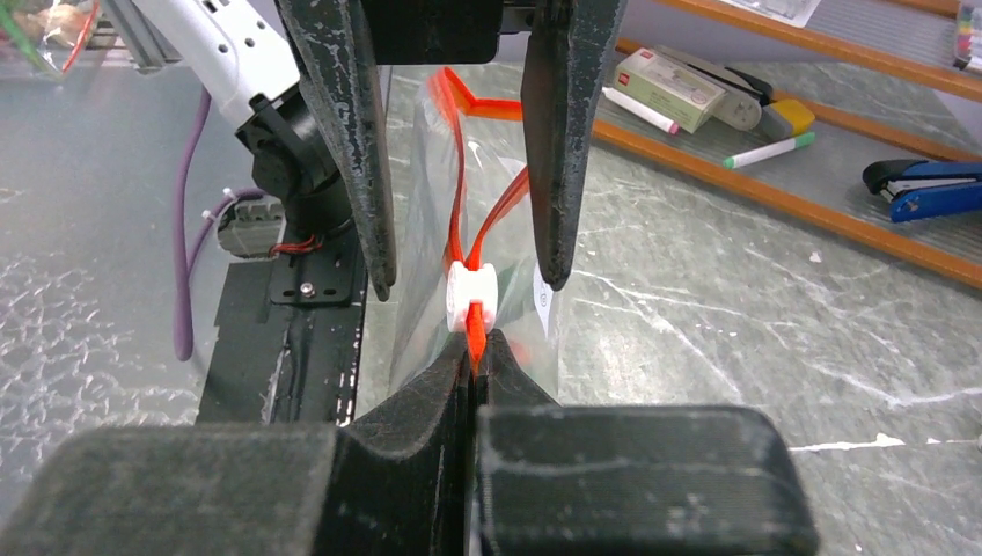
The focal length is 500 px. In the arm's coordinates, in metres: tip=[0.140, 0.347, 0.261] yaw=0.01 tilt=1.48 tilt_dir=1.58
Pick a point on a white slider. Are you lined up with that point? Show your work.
White slider: pixel (482, 294)
Where the gripper would land if lowered straight down: (480, 338)
Gap right in the picture ~ 0.000 m
Gap up in the picture ~ 0.001 m
Picture right, in the arm's axes = (cos(yaw), sin(yaw)) = (cos(0.01), sin(0.01)) = (1.000, 0.010)
Picture up, in the arm's axes = (-sin(yaw), cos(yaw)) = (-0.010, 1.000)
Move = gap right * picture right + gap up * picture up = 0.000 * (1.000, 0.010) + 0.001 * (-0.010, 1.000) = (0.000, 0.001) m
New position = tip + move = (0.140, 0.347) + (0.000, 0.001) = (0.140, 0.348) m
Distance to move = sqrt(0.000**2 + 0.001**2) = 0.001 m
Lined up (within 0.02 m)? 0.001 < 0.02, so yes
